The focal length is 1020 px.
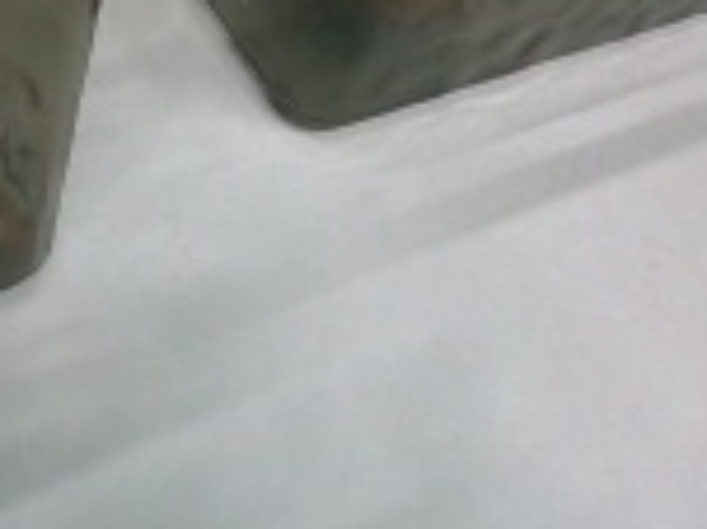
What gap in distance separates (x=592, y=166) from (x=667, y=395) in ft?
0.187

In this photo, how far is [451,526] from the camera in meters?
0.180

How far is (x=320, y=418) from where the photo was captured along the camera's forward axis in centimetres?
18.3

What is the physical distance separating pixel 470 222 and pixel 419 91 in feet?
0.106

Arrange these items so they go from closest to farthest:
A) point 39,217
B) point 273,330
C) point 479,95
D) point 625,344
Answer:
point 39,217
point 273,330
point 625,344
point 479,95

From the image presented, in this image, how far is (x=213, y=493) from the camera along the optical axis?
168 millimetres

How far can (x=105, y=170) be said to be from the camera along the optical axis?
196mm

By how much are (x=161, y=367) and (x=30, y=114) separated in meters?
0.058

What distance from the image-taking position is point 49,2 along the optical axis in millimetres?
119

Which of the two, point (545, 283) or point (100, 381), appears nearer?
point (100, 381)

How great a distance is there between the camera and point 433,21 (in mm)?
208

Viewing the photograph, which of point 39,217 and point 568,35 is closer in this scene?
point 39,217

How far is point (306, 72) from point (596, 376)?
83mm

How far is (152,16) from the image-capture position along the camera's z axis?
224 mm

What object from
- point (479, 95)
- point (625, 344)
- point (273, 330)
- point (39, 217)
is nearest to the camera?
point (39, 217)

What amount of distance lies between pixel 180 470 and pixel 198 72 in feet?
0.301

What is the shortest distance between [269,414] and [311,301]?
0.085 feet

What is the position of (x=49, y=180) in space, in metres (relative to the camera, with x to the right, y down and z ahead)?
(-0.047, -0.013, 0.153)

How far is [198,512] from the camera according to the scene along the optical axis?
165 mm

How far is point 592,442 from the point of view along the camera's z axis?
0.201 meters

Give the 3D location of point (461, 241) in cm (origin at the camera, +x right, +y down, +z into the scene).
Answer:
(2.1, -0.5, 21.7)

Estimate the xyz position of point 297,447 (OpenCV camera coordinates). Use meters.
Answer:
(-0.010, 0.031, 0.178)

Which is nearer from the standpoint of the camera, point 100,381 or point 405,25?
point 100,381
